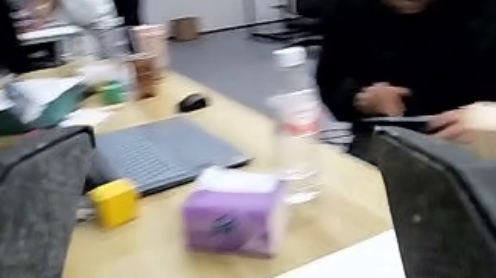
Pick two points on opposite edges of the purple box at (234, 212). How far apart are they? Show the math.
True size: about 7.5 cm
Edge pixels: (231, 253), (237, 189)
Apparent size = sqrt((237 - 231)^2 + (253 - 189)^2) = 64 px
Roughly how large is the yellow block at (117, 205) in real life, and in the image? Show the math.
True size: about 5.9 cm
Edge pixels: (108, 182), (124, 222)
Apparent size = sqrt((124 - 108)^2 + (222 - 182)^2) = 43 px
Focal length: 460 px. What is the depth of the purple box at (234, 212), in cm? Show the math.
Distance = focal length * true size / apparent size = 460 * 7.5 / 64 = 53.9 cm
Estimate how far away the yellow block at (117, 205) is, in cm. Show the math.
Distance = focal length * true size / apparent size = 460 * 5.9 / 43 = 63.1 cm
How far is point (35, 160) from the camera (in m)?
0.076
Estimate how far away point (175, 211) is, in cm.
65.1
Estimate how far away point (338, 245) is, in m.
0.551
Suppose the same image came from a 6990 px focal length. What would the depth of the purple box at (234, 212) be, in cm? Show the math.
Distance = focal length * true size / apparent size = 6990 * 7.5 / 64 = 819.1 cm
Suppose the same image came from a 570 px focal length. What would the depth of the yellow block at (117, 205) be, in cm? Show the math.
Distance = focal length * true size / apparent size = 570 * 5.9 / 43 = 78.2 cm
